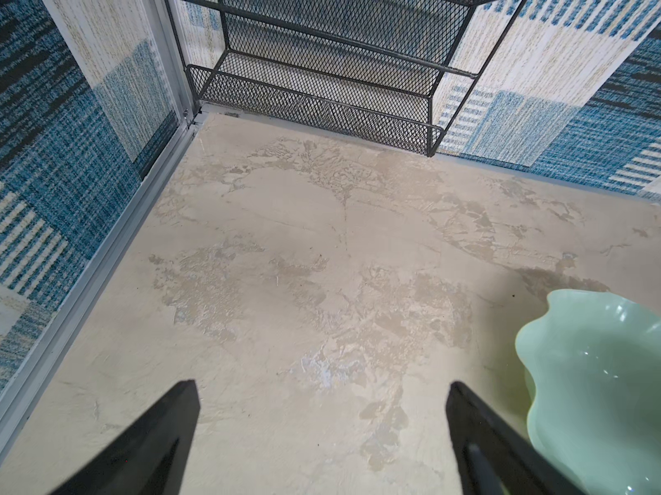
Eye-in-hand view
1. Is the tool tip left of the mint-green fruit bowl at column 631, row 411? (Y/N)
Y.
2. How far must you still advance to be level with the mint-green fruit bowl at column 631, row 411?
125 mm.
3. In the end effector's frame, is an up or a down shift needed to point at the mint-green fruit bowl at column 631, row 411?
Down.
